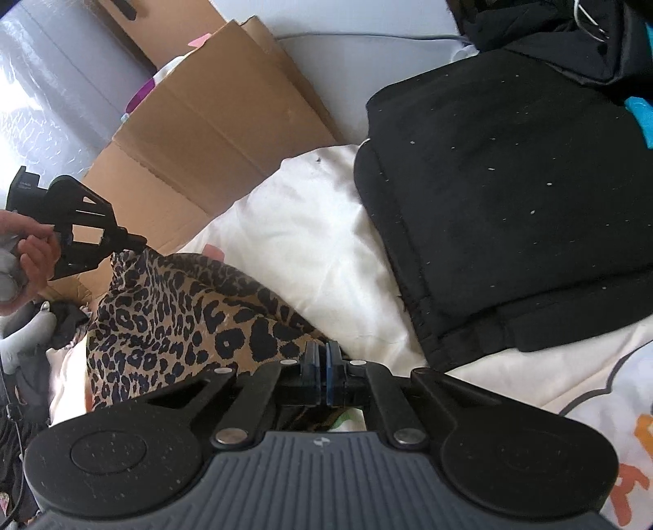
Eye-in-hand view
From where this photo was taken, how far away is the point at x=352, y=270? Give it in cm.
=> 21.2 centimetres
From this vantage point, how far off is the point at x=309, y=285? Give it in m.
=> 0.233 metres
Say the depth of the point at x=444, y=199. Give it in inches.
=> 7.2 inches
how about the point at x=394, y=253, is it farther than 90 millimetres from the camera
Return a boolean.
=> true
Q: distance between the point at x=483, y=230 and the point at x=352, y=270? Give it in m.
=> 0.095 metres
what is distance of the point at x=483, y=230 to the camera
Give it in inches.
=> 6.1 inches
